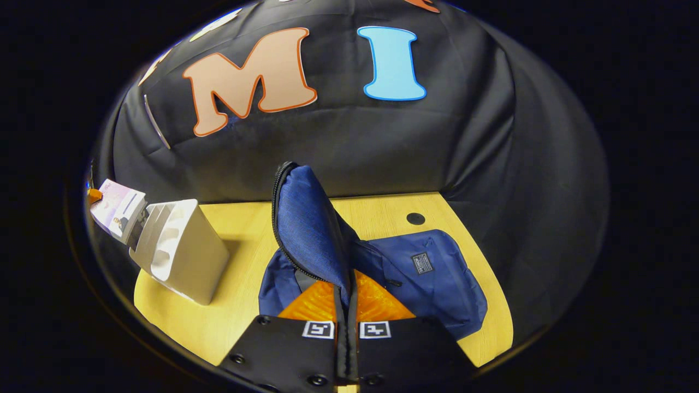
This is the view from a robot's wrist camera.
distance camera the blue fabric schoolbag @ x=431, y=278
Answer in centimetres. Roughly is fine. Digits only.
26
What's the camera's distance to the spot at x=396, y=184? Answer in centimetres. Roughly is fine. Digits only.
56
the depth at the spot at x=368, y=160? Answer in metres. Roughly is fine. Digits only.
0.49
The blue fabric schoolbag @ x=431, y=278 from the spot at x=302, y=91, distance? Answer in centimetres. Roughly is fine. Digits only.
53
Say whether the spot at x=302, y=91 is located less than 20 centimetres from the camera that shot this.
No.
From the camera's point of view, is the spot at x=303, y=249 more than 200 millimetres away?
No.
